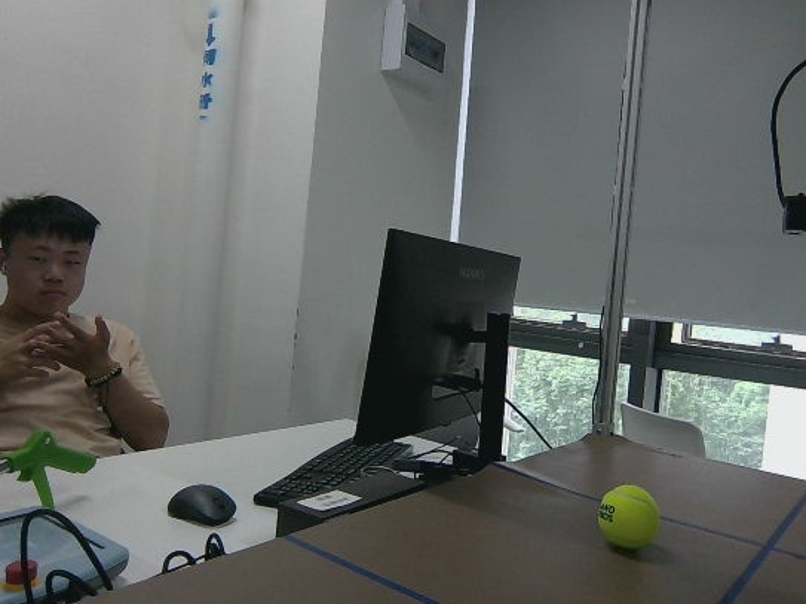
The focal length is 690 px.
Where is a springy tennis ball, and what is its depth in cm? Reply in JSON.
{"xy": [628, 512], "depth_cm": 75.8}
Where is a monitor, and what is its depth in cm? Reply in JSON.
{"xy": [437, 364], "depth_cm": 113.6}
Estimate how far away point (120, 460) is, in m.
1.232
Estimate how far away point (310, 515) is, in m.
0.884
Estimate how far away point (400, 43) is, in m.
2.593
